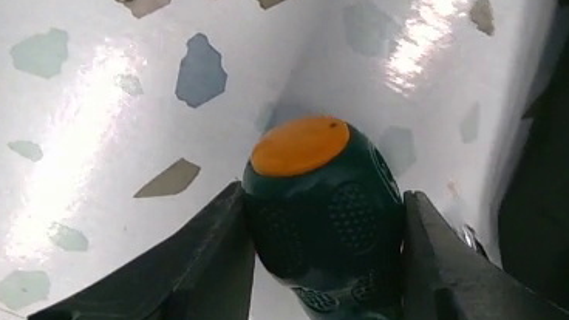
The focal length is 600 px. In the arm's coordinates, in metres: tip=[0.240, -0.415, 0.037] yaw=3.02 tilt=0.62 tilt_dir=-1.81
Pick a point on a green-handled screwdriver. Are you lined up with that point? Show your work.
Green-handled screwdriver: pixel (323, 201)
Going straight down, the gripper lands at: (329, 198)
Gap right in the picture ≈ -0.001 m
Gap up in the picture ≈ 0.009 m
Picture right, in the arm's axes = (cos(yaw), sin(yaw)) = (cos(3.02), sin(3.02)) = (-0.993, 0.121)
Picture up, in the arm's axes = (-sin(yaw), cos(yaw)) = (-0.121, -0.993)
Move = gap right × picture right + gap up × picture up = -0.001 × (-0.993, 0.121) + 0.009 × (-0.121, -0.993) = (0.000, -0.009) m
Target = tip + move = (0.240, -0.415) + (0.000, -0.009) = (0.240, -0.424) m
Length of the move = √(0.000² + (-0.009)²) = 0.009 m
Lined up (within 0.02 m)? 0.009 < 0.02, so yes
